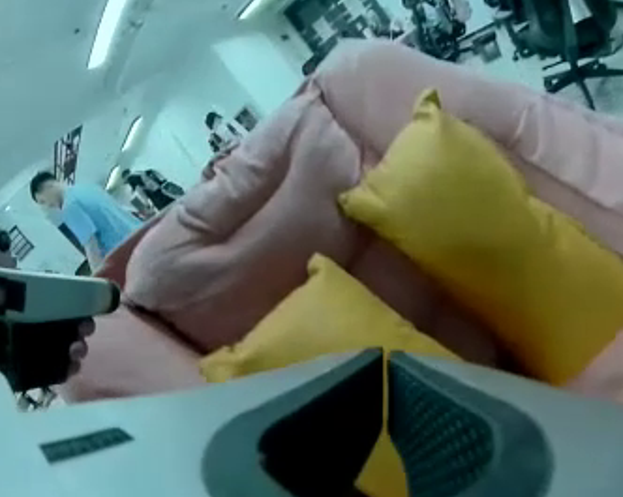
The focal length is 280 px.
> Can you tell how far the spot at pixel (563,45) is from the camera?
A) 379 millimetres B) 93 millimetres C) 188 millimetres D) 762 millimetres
D) 762 millimetres
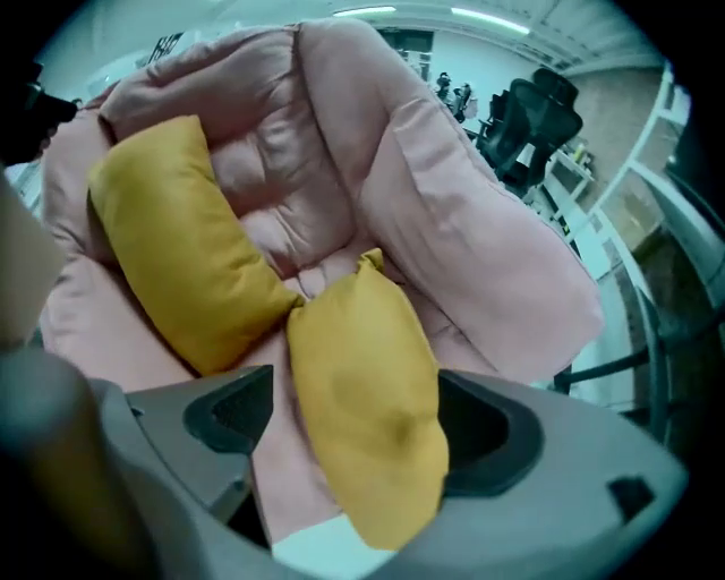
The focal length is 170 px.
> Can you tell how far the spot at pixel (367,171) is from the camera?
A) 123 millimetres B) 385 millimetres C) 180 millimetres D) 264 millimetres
D) 264 millimetres
